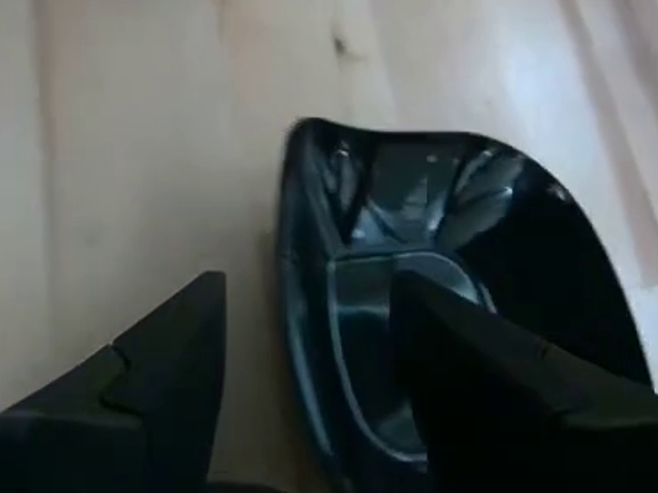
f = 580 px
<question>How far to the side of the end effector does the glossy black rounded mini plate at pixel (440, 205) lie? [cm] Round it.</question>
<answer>3cm to the right.</answer>
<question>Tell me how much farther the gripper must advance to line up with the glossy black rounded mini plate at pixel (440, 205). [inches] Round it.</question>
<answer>1in.</answer>
